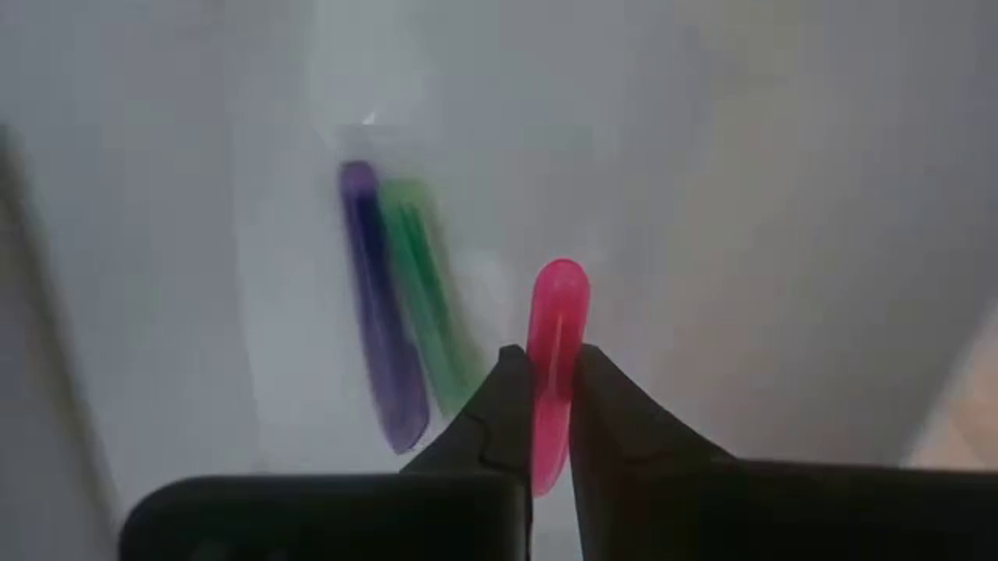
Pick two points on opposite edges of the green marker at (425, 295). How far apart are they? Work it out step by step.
Real size ≈ 1.3 cm
Endpoints: (405, 302), (449, 288)
Apparent size = √((449 − 405)² + (302 − 288)²) = 46 px
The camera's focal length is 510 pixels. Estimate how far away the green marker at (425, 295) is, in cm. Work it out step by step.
Distance = focal length × real size ÷ apparent size = 510 × 1.3 ÷ 46 = 14.4 cm
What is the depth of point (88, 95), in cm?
12.3
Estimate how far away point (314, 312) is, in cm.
14.6
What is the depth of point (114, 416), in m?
0.16
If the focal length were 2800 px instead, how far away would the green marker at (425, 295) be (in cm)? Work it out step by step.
Distance = focal length × real size ÷ apparent size = 2800 × 1.3 ÷ 46 = 79.1 cm
